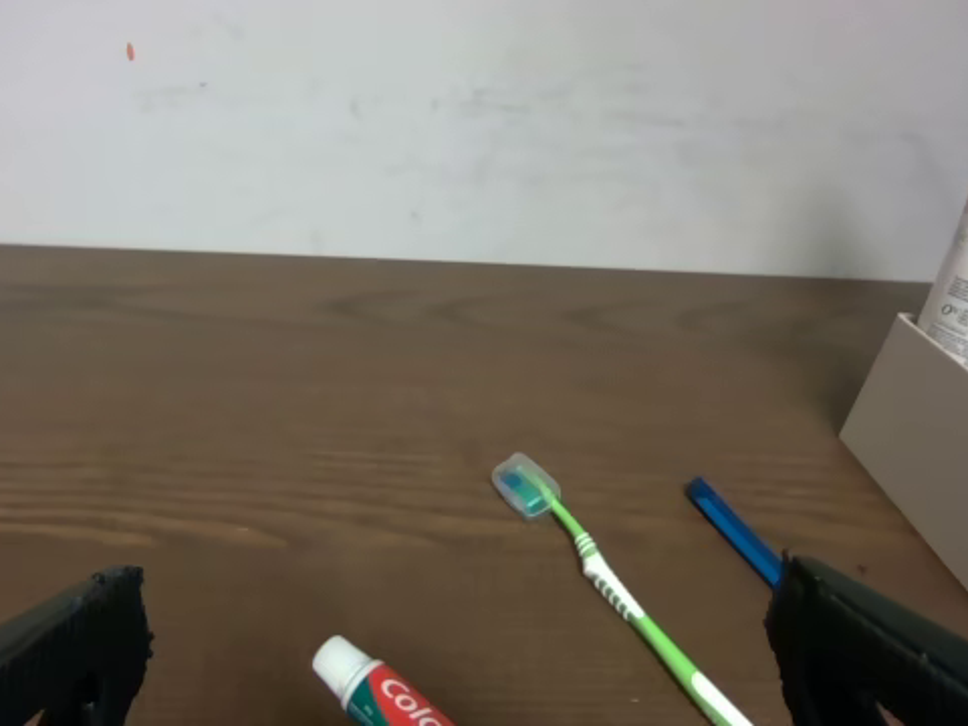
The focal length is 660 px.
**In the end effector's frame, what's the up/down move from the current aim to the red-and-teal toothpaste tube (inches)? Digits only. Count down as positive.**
+5.4

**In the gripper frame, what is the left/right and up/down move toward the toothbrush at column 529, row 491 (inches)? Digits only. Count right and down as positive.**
[+1.7, +5.5]

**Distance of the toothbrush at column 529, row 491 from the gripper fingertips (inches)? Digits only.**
10.1

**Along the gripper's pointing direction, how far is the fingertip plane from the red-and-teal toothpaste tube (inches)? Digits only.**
3.5

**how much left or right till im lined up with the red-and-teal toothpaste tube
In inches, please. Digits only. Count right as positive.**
-1.2

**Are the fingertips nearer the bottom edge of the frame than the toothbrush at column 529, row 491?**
yes

